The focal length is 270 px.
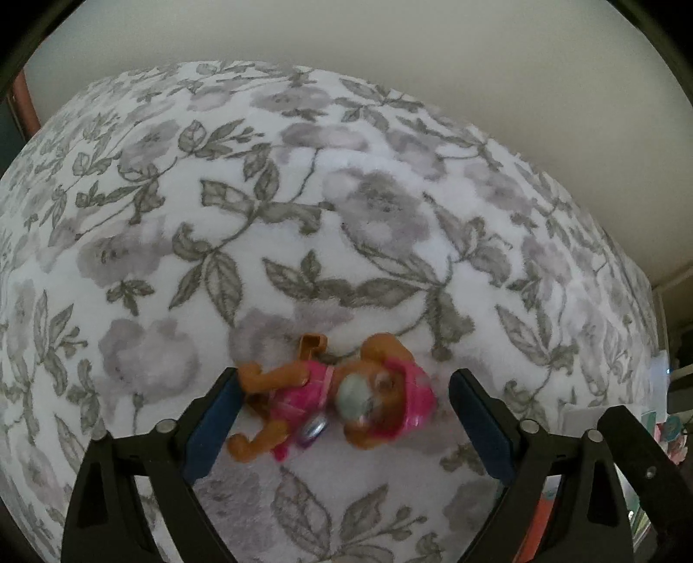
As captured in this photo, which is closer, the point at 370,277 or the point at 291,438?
the point at 291,438

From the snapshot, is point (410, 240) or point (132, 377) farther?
point (410, 240)

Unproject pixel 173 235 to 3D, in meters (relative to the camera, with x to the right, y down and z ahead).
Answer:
(-0.101, -0.037, 0.129)

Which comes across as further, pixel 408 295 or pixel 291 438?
pixel 408 295

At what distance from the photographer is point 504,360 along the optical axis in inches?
5.42

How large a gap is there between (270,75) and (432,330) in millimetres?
306

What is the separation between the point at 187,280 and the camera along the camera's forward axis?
0.406 ft

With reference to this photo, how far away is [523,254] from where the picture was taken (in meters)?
0.16

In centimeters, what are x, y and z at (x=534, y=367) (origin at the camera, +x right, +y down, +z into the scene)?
(12.5, 4.6, 13.9)

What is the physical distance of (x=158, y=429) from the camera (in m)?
0.06

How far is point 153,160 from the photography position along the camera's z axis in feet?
0.49

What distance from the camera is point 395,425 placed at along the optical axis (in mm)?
86

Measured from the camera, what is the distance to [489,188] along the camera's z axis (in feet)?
0.63

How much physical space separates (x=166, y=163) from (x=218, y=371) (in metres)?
0.16

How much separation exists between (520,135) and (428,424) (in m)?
0.35

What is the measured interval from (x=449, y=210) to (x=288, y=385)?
153 mm

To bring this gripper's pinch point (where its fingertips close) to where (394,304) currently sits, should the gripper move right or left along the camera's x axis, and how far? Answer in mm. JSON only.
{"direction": "right", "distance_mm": 26}

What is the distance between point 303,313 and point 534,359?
0.494 feet

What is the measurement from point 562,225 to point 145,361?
1.186 ft

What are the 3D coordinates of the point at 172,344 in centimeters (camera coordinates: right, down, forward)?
(-8.7, 2.3, 11.1)

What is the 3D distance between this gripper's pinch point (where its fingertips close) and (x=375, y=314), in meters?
0.03

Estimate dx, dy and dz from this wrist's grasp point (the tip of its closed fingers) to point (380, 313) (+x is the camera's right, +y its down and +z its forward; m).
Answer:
(0.018, -0.027, 0.004)

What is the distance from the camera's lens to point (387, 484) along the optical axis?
0.11 meters

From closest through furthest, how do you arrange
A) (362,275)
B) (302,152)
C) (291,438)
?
(291,438), (362,275), (302,152)

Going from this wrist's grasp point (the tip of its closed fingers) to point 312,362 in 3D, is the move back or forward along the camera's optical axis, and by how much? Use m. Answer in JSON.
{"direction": "back", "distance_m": 0.026}

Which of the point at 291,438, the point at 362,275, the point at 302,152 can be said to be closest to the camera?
the point at 291,438

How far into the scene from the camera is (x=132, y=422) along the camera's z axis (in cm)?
9.2
